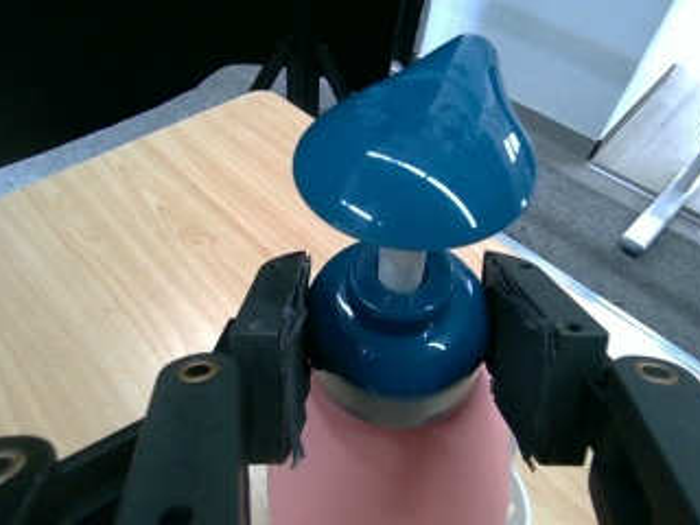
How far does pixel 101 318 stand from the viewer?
35.8 centimetres

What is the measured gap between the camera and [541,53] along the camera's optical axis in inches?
58.74

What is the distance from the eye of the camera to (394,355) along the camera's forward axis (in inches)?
3.07

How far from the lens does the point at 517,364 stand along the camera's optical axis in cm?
8.1

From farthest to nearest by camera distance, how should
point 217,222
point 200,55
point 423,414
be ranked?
1. point 200,55
2. point 217,222
3. point 423,414

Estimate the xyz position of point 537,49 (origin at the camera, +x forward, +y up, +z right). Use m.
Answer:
(1.495, 0.676, 0.593)

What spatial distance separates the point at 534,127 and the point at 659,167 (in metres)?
0.419

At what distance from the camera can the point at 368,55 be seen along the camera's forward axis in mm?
1413

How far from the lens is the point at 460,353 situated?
80mm

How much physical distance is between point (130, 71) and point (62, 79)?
0.175 m

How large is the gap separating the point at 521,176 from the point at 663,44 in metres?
1.796

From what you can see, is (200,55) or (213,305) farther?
(200,55)

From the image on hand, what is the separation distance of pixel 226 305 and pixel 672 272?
1311 mm

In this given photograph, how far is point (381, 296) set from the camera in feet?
0.250

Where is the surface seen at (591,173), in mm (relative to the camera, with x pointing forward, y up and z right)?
(1512, 284, 774)

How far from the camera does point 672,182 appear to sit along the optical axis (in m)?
1.417

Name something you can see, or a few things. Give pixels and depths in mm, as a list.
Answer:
- glossy blue pump cap [416,141]: 58 mm
